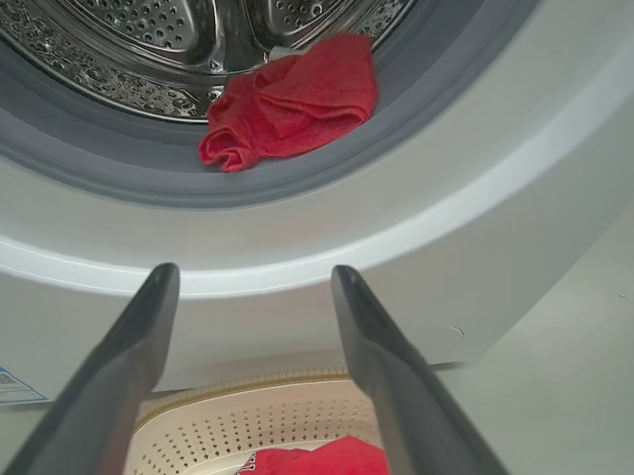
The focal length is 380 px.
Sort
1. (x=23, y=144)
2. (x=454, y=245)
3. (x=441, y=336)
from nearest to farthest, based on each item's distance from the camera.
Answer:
(x=23, y=144) → (x=454, y=245) → (x=441, y=336)

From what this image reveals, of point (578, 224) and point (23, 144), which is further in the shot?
point (578, 224)

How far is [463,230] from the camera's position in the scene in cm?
28.7

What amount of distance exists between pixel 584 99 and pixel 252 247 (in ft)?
0.695

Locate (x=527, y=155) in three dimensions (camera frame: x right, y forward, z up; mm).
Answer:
(120, 237, 47)

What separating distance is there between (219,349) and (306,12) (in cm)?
43.6

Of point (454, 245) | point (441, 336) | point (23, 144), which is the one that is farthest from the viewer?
point (441, 336)

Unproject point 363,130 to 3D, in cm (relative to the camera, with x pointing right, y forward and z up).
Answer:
(2.6, 22.6, 6.2)

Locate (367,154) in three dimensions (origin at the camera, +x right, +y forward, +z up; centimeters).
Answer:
(2.9, 23.6, 5.0)

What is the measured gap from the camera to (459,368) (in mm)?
568

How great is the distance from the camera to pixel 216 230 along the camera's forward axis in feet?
0.861

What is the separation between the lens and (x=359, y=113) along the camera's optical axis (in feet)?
0.699

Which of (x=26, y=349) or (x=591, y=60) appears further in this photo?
(x=26, y=349)

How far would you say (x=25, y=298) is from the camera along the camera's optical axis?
258 mm

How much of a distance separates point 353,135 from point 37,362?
0.351 meters

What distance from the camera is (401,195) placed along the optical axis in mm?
258

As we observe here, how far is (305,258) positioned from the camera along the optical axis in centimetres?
28.4

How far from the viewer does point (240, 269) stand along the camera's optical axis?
28.2cm

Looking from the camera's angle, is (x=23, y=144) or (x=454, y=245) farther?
(x=454, y=245)

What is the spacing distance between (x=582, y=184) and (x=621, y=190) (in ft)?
0.113

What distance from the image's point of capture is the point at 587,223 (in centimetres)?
30.5

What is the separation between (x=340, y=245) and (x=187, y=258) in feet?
0.372

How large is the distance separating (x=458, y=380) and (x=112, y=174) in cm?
52.3
